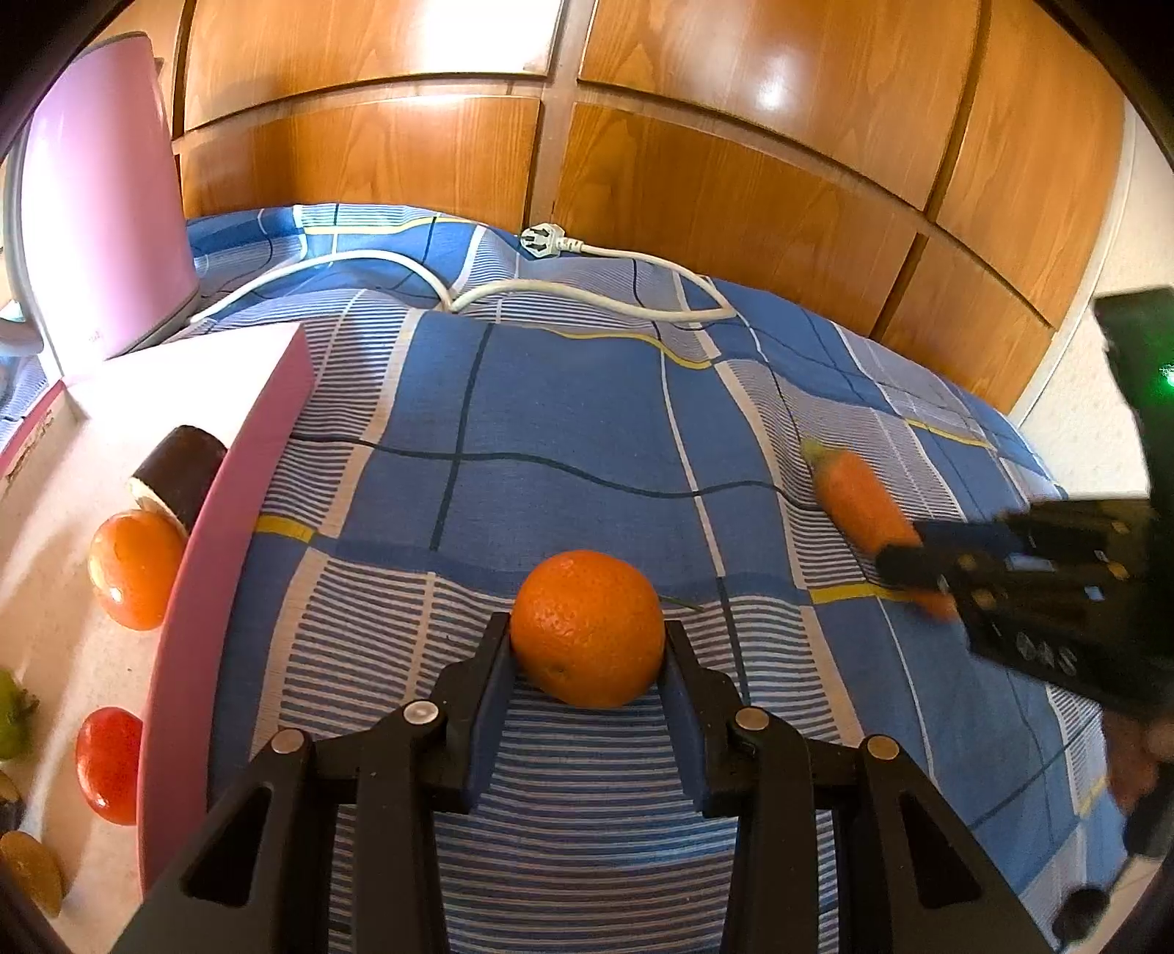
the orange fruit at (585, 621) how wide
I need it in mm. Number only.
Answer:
36
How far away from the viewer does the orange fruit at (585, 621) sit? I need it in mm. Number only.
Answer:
94
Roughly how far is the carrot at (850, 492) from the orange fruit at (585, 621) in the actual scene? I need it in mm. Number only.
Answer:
142
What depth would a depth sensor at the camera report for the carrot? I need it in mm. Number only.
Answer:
171
